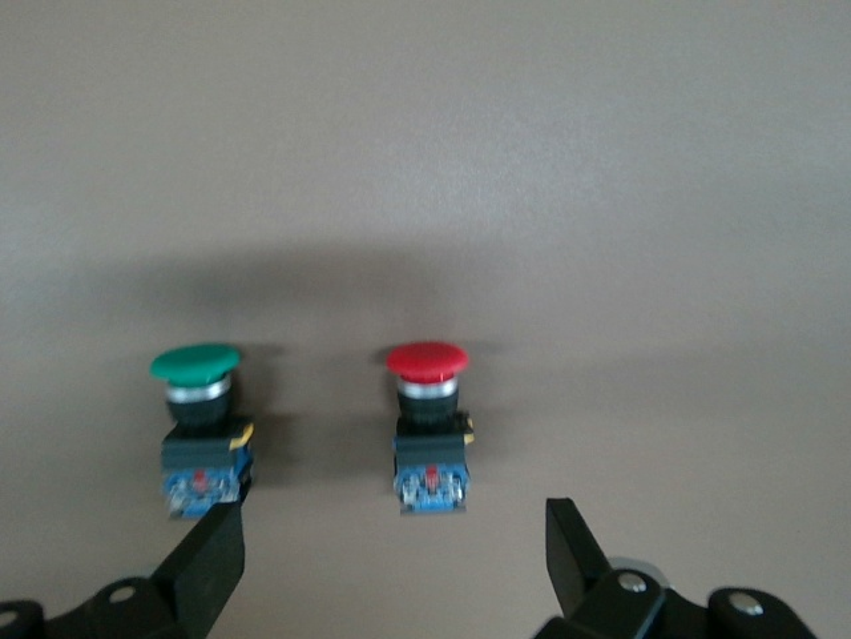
Assuming x increases rightward, does the green-capped button at pixel x=200, y=365 have a larger x-coordinate than the image's centre pixel?
A. no B. yes
Answer:
A.
If the image were cropped to keep only x >= width / 2, would the green-capped button at pixel x=200, y=365 be cut out?
A. no B. yes
Answer:
B.
